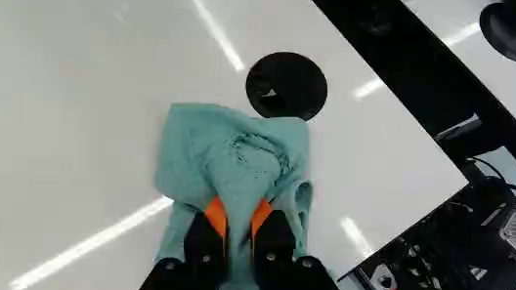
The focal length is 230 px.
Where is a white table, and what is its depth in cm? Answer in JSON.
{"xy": [55, 145], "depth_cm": 23.8}
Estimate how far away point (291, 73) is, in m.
0.262
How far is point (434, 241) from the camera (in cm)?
76.9
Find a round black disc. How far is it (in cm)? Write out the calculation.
Position in the image: (286, 85)
Edges: (246, 82), (327, 88)
Apparent span = √((327 − 246)² + (88 − 82)²) = 81 px
Actual span ≈ 9.0 cm
Distance = focal length × actual span / apparent span = 230 × 9.0 / 81 = 25.6 cm
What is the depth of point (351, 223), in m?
0.223
